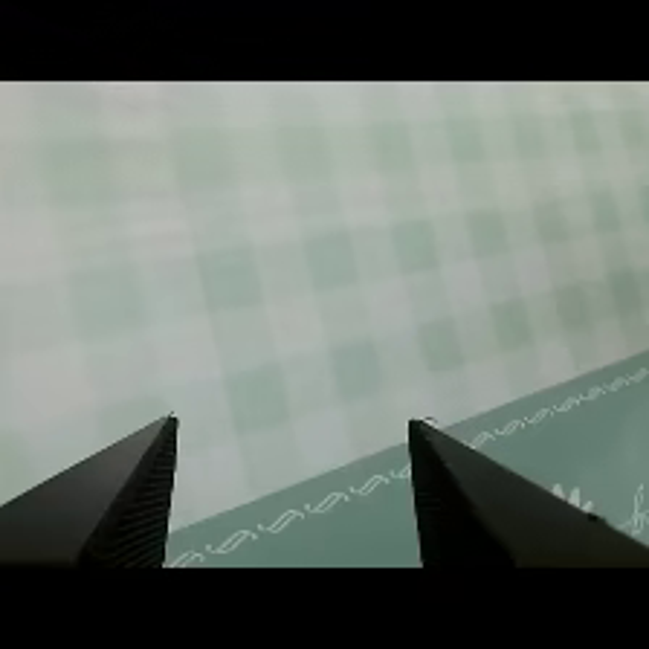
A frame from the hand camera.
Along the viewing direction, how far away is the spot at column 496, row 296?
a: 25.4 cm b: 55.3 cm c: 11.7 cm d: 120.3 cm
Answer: b: 55.3 cm
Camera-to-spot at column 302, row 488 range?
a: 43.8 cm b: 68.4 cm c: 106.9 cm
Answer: a: 43.8 cm
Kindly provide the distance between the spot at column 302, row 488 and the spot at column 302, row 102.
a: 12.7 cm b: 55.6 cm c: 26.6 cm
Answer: c: 26.6 cm
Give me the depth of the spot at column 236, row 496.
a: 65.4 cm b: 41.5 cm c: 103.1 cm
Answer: b: 41.5 cm
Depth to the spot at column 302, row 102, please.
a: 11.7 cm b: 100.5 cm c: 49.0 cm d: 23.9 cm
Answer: c: 49.0 cm
